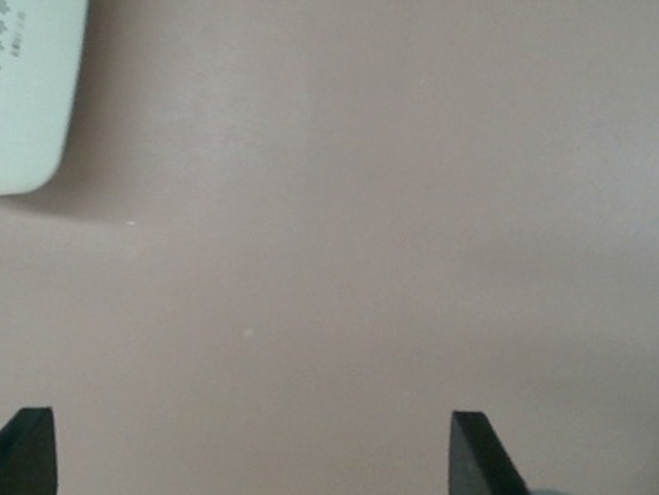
The surface at (x=542, y=32) is how far from the camera in metres? Return JSON. Answer: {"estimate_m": 0.542}
is the surface at (x=500, y=461) further away than 0.09 m from cam
Return JSON. Answer: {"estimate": true}
How distant is the surface at (x=500, y=461) from the surface at (x=44, y=300) in metres? Return JSON. Answer: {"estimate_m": 0.547}
What depth does the camera see the surface at (x=52, y=369) at in metres? Return JSON. Answer: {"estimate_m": 0.601}
Depth of the surface at (x=177, y=433) from the viewer in metres? Return JSON. Answer: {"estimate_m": 0.599}
In this picture, how far from the camera is the surface at (x=44, y=300) in metres? Return JSON. Answer: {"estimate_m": 0.595}
Compute the norm of the vector from the surface at (x=189, y=366) to the surface at (x=90, y=435). I need it in metres. Return JSON. Answer: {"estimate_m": 0.113}
what depth is the surface at (x=189, y=366) at
I need it in metres. Return JSON. Answer: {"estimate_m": 0.592}
